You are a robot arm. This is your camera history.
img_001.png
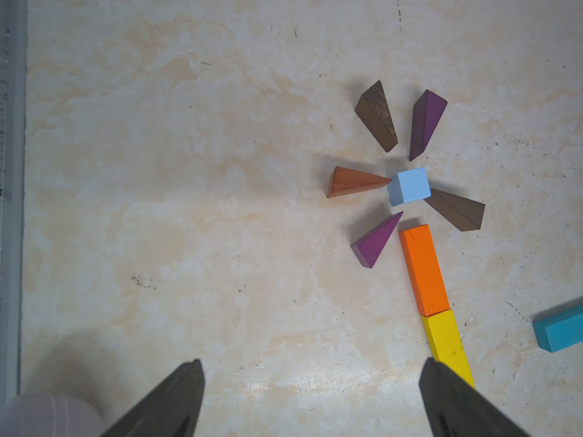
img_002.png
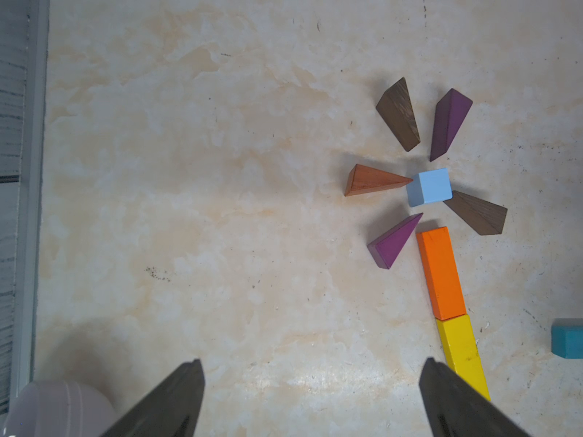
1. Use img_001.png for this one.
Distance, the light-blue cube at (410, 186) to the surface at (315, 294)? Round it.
0.14 metres
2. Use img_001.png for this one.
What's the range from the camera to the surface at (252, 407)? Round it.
0.25 metres
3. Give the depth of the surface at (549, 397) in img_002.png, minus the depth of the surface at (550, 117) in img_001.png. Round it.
-0.04 metres
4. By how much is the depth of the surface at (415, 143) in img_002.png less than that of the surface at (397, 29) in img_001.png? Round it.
0.04 metres
